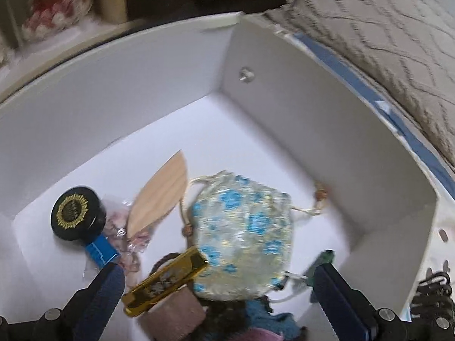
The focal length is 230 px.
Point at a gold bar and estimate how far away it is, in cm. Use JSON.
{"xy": [165, 282], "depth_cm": 16.7}
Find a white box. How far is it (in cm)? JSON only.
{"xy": [104, 98], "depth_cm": 17.0}
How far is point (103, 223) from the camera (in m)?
0.17
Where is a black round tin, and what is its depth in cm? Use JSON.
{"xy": [76, 211], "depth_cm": 15.8}
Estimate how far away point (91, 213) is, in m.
0.16
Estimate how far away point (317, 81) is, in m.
0.18
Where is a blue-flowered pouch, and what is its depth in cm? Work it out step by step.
Position in the image: (244, 234)
Edge pixels: (193, 235), (293, 235)
Size in the image = 293 − 193 = 100 px
True size ≈ 8.6 cm
Distance from the camera = focal length × true size / size in the image = 230 × 8.6 / 100 = 19.8 cm
